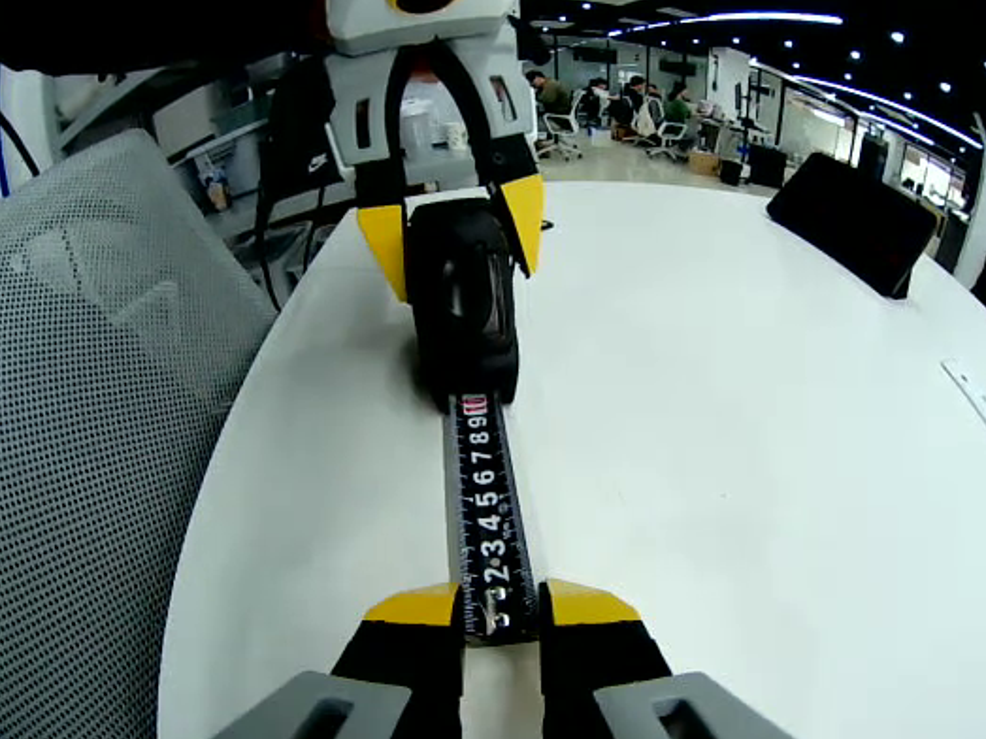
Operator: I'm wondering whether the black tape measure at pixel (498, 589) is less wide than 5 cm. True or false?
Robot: true
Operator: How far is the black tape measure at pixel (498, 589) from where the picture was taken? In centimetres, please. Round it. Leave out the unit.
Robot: 11
